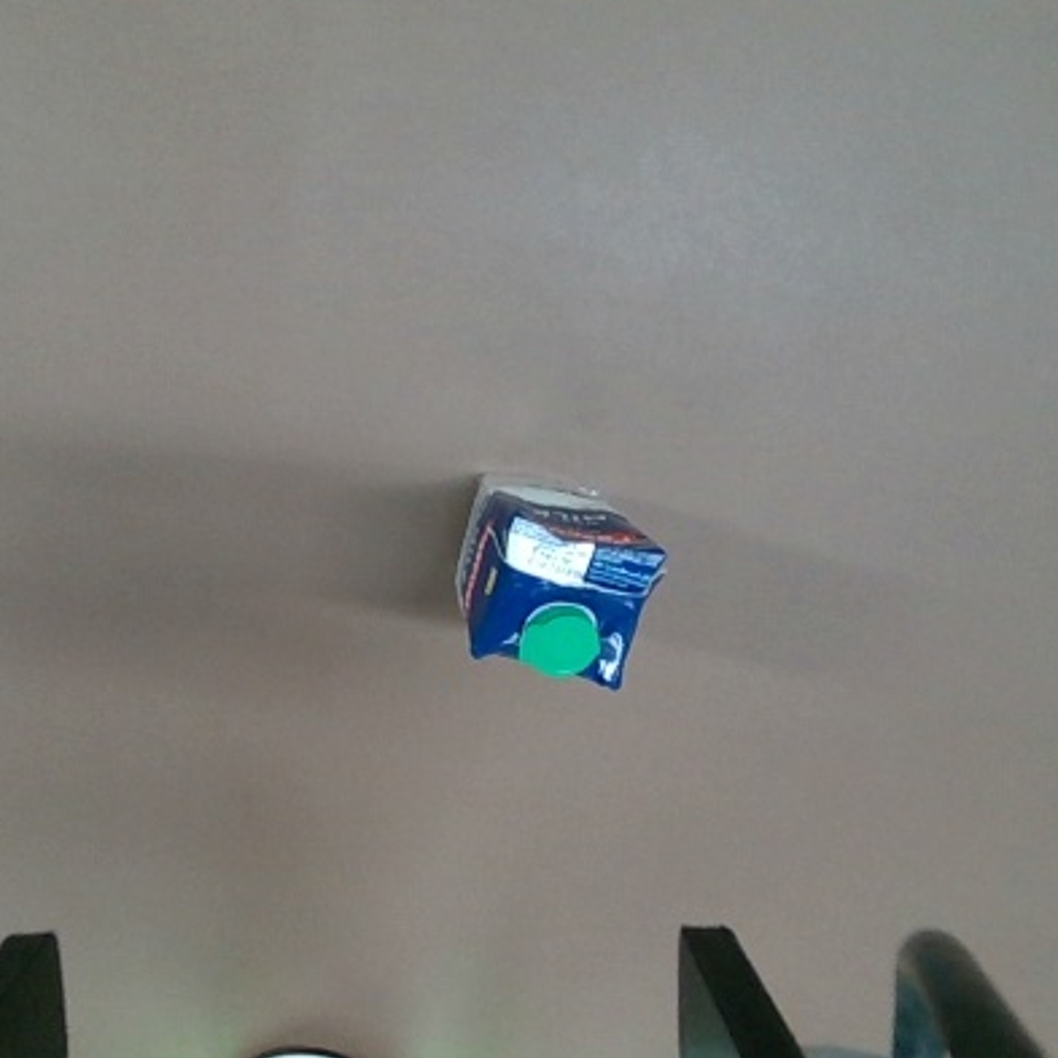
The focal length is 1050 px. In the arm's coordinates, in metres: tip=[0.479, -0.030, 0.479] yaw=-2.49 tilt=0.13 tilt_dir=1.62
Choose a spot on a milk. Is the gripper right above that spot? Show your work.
Milk: at (561, 585)
Spot straight below the gripper: (472, 491)
Error right in the image ≈ 0.044 m
Error up in the image ≈ -0.011 m
Image right, in the arm's axes = (cos(yaw), sin(yaw)) = (cos(-2.49), sin(-2.49)) = (-0.795, -0.606)
Image up, in the arm's axes = (-sin(yaw), cos(yaw)) = (0.606, -0.795)
Move = error right × image right + error up × image up = 0.044 × (-0.795, -0.606) + (-0.011) × (0.606, -0.795) = (-0.042, -0.018) m
Goal = tip + move = (0.479, -0.030) + (-0.042, -0.018) = (0.437, -0.048) m
Distance to move = √((-0.042)² + (-0.018)²) = 0.046 m
Lined up (within 0.02 m)? 0.046 ≥ 0.02, so no
